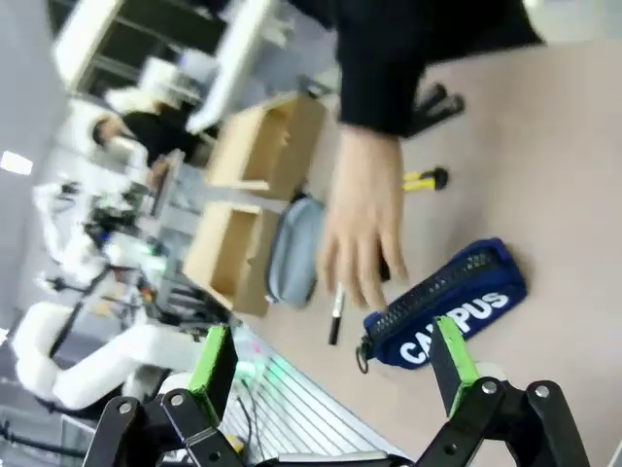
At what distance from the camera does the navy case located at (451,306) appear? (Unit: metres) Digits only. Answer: 0.36
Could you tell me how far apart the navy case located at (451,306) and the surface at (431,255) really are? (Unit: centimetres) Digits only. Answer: 13
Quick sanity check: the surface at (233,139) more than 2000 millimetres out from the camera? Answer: nope
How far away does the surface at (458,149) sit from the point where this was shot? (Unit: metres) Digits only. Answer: 0.48
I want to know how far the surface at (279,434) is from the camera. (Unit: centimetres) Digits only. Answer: 85
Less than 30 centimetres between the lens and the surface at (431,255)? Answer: nope
